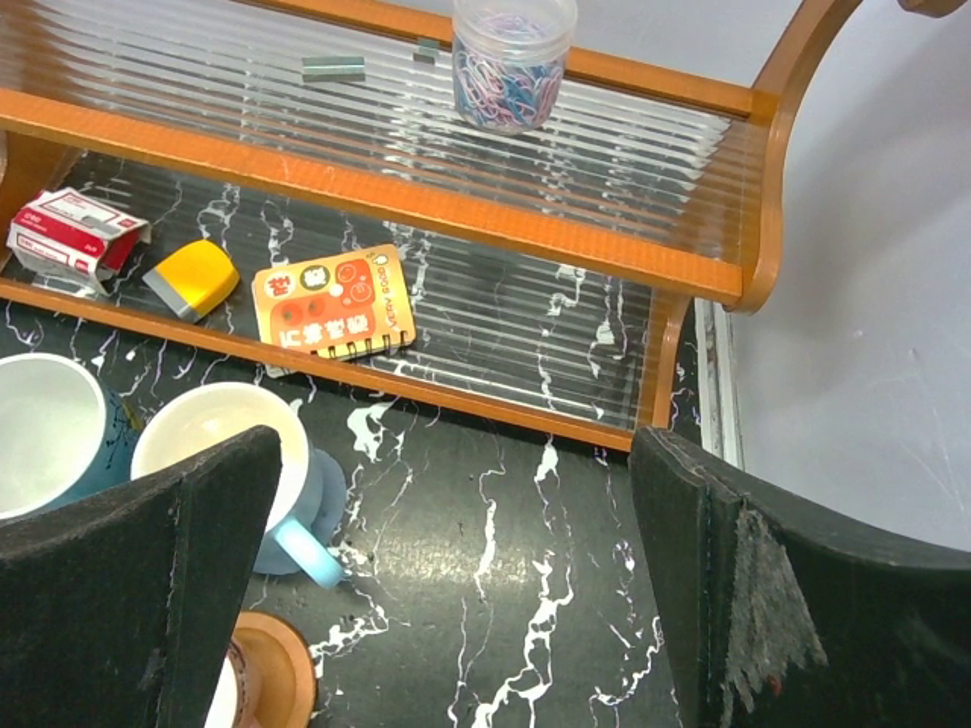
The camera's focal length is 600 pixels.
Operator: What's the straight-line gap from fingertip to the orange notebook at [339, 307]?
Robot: ~29.6 centimetres
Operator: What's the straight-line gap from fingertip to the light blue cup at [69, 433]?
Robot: ~30.5 centimetres
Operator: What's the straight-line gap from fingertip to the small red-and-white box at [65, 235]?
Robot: ~38.9 centimetres
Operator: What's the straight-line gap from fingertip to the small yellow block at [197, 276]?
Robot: ~33.6 centimetres
